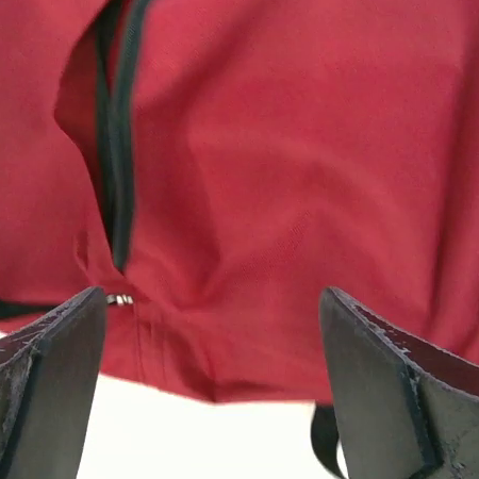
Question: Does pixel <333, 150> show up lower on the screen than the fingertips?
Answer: no

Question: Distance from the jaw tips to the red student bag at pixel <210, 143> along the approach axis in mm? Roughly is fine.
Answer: ~105 mm

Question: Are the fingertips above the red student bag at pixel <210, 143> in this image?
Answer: no

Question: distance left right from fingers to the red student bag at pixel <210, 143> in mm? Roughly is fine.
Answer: left 3 mm

